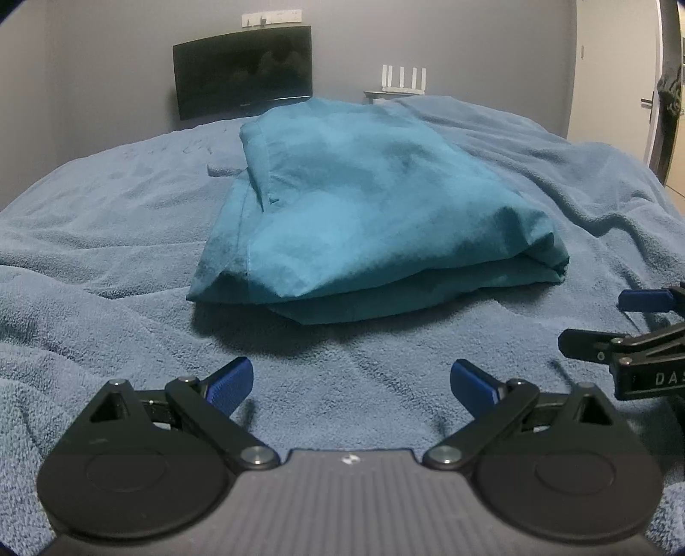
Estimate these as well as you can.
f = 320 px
Give me the depth of the teal garment near (x=364, y=213). In m, please.
0.228

Which is farther away in this picture, the blue blanket near (x=107, y=239) or the surface at (x=247, y=408)?
blue blanket near (x=107, y=239)

From the camera, how far is the surface at (x=415, y=109)? In m, please.
0.886

Tell me: the surface at (x=177, y=73) or the surface at (x=174, y=368), which is nearer the camera?
surface at (x=174, y=368)

In this picture, how far from the camera is the surface at (x=252, y=284)? In m, please.
0.173

Depth to the surface at (x=449, y=388), please. In m, please.
0.175

Tell me how far into the scene the surface at (x=537, y=484) sits, measured from the camera. In m, please.
0.045

Let me check the distance from the surface at (x=449, y=388) to the blue blanket near (x=107, y=239). In m, please.
0.365

